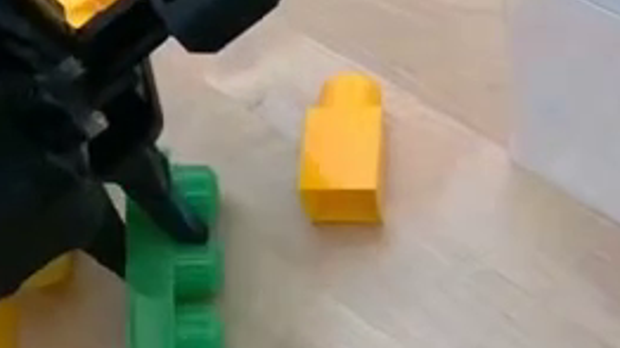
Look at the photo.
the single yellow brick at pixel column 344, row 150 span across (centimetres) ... 3
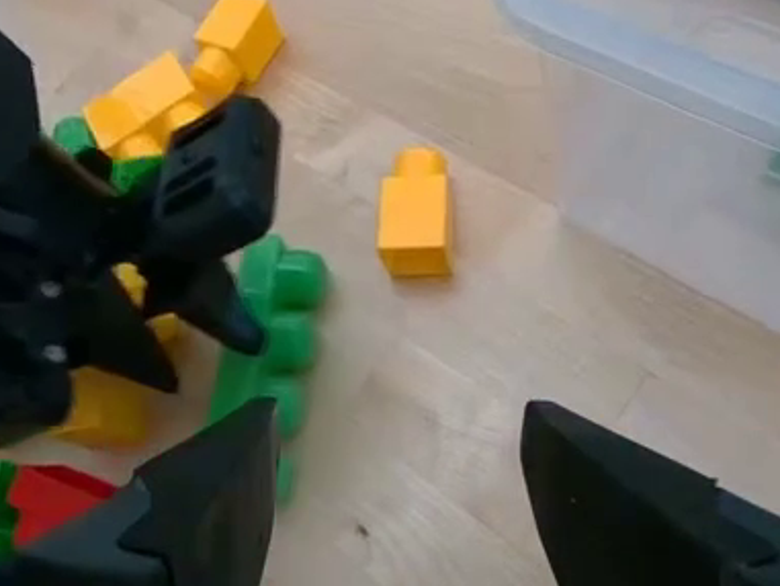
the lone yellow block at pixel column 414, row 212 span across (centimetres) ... 3
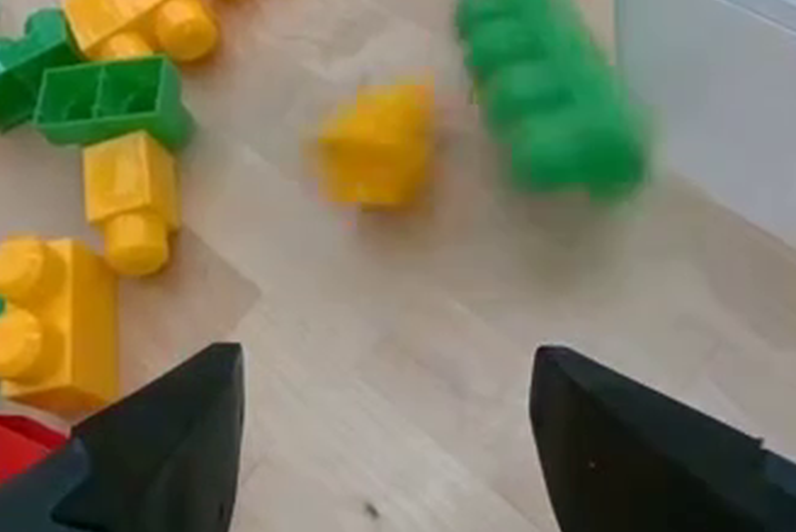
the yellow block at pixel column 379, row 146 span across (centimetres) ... 5
